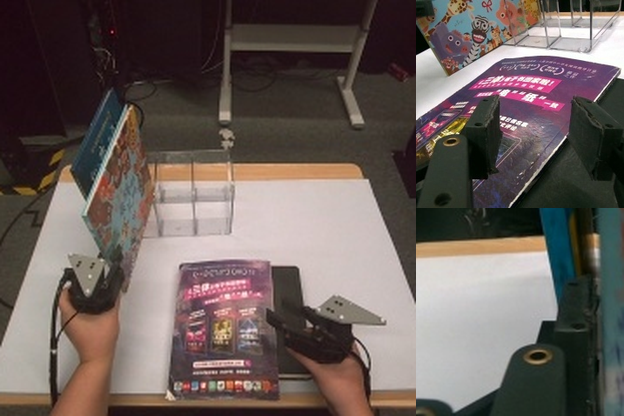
Input: Tell me the distance from the camera to the surface at <521, 394>. Roughly is fine.
Output: 63 millimetres.
Input: Estimate the distance between the camera and the surface at <612, 369>. Roughly is fine.
Output: 72 millimetres.
Input: depth of the surface at <584, 379>
Roughly is fine.
Output: 78 millimetres.
Input: how far away is the surface at <567, 300> from the camera in this shot
Roughly is fine.
Output: 92 millimetres.
Input: Looking at this photo, what's the depth of the surface at <540, 365>? Roughly is fine.
Output: 71 millimetres.
